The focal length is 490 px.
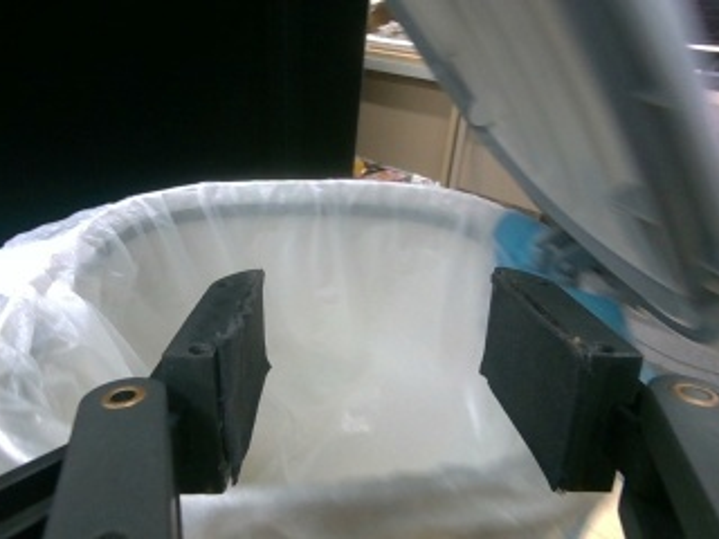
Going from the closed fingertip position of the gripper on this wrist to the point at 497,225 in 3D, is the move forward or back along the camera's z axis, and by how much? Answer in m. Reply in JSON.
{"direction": "forward", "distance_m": 0.109}

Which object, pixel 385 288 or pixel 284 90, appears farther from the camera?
pixel 284 90

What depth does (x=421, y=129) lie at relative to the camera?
1.654 m

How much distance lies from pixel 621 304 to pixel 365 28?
1.443 m

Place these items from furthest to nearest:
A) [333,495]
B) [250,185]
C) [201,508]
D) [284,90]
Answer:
[284,90], [250,185], [333,495], [201,508]

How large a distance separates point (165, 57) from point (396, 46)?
81.3 cm

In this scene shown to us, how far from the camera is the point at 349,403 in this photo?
308mm

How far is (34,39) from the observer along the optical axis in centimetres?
76.4

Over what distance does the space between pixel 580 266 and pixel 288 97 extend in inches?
49.43

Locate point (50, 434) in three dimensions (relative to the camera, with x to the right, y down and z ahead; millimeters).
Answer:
(-84, 45, 127)

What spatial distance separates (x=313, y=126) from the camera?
1436 mm

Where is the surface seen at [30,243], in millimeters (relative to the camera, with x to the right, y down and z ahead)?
(-134, -11, 191)

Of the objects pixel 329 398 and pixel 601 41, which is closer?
pixel 601 41

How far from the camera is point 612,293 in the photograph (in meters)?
0.176

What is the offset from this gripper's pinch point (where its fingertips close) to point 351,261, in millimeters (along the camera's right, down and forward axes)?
(-7, -11, 166)

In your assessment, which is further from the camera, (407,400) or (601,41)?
(407,400)

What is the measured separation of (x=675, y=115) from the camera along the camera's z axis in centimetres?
7.5

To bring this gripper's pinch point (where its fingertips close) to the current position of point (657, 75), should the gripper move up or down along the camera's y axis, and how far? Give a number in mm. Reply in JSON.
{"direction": "up", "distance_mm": 34}

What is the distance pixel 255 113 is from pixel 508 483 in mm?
1262

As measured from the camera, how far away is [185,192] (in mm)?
241

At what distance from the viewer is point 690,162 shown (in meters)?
0.080

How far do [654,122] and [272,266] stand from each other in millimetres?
220

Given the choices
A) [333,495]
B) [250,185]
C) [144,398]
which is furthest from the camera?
[250,185]

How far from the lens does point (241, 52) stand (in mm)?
1147

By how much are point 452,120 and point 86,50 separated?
1078mm

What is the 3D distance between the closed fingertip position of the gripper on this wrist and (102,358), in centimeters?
12.0

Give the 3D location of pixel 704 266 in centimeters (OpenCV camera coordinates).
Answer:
(6.6, -0.1, 9.8)
